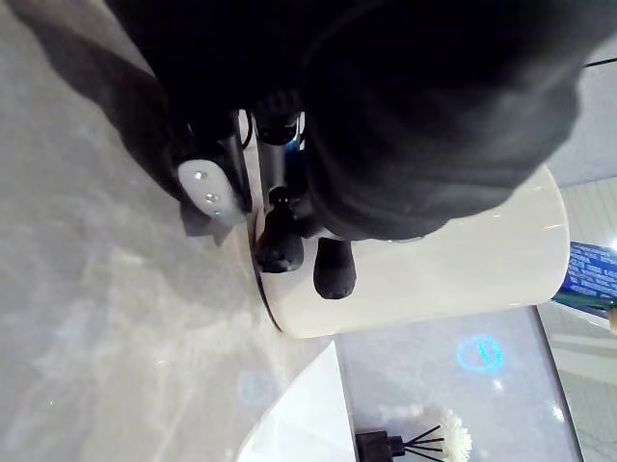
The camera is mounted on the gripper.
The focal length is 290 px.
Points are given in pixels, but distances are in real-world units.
the spot at pixel (562, 323) ↔ the spot at pixel (440, 356) distance	7.1in
lens-to-spot at pixel (168, 220) distance	3.3in
the spot at pixel (324, 433) depth beyond the spot at pixel (336, 300)	7.1in
camera depth of the spot at pixel (562, 323)	16.6in
the spot at pixel (479, 351) camera distance	16.9in
the spot at pixel (440, 356) depth value	17.1in
